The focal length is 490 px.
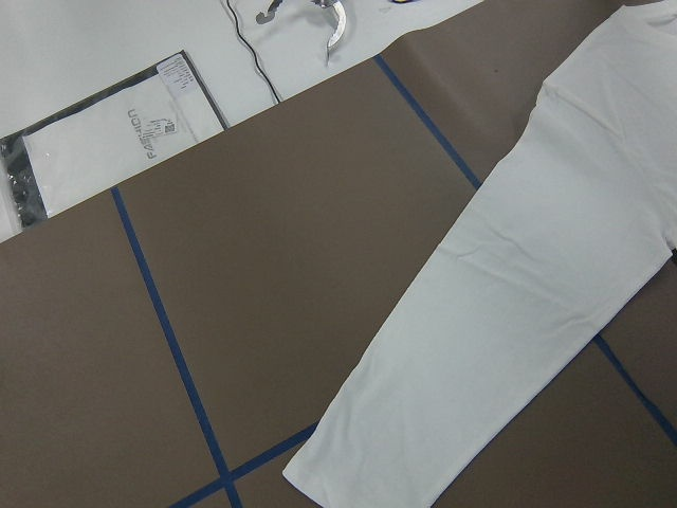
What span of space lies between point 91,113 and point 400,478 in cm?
76.6

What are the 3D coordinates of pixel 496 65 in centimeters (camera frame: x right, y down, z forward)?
(21.2, -25.9, 66.3)

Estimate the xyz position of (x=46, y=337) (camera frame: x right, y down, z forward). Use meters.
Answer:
(-0.343, 0.094, 0.575)

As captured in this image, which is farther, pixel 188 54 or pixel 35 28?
pixel 35 28

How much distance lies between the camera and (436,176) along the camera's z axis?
605 millimetres

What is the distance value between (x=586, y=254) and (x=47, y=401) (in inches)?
24.44

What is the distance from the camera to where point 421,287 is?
0.55m

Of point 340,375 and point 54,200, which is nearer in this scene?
point 340,375

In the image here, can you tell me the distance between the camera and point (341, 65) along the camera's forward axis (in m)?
0.83

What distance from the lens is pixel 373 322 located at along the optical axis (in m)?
0.54

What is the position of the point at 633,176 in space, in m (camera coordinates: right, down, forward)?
(0.345, -0.095, 0.576)

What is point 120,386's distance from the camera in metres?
0.54

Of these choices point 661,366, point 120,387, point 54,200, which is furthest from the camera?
point 54,200

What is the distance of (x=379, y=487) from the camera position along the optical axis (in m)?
0.48

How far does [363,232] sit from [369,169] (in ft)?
0.29

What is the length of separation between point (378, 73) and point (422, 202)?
21.1cm

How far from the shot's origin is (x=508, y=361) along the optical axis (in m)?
0.51

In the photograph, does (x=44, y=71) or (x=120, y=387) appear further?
(x=44, y=71)

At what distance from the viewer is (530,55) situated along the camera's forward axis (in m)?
0.66

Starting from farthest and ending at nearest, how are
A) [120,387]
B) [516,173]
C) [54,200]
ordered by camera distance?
[54,200], [516,173], [120,387]

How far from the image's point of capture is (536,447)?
1.561 ft

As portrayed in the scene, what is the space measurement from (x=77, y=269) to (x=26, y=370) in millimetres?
129

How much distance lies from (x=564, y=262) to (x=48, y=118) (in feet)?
2.79
